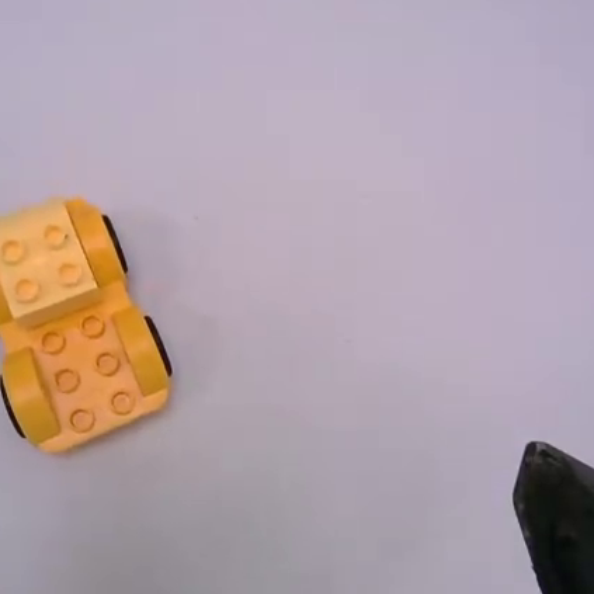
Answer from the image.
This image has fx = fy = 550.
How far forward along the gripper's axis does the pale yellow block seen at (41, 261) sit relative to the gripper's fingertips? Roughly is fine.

4 inches

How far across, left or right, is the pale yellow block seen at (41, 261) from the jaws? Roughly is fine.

3 inches to the left

